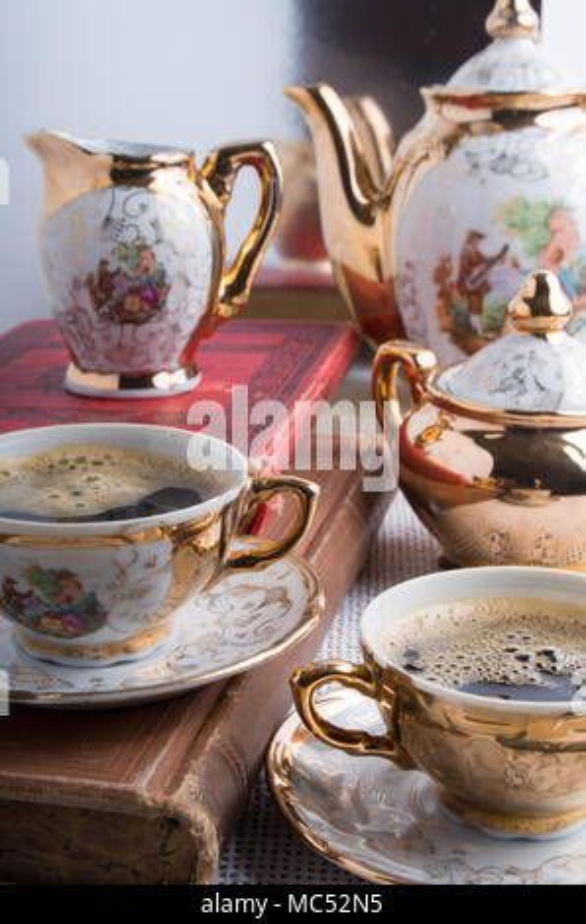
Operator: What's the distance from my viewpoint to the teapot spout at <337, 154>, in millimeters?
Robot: about 754 mm
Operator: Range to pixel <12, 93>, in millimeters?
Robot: about 909 mm
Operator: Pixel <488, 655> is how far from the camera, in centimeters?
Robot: about 49.7 cm
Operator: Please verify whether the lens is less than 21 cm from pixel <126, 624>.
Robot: no
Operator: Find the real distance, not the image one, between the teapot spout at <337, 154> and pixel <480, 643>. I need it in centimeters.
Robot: about 30.5 cm
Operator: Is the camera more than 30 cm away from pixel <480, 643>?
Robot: yes
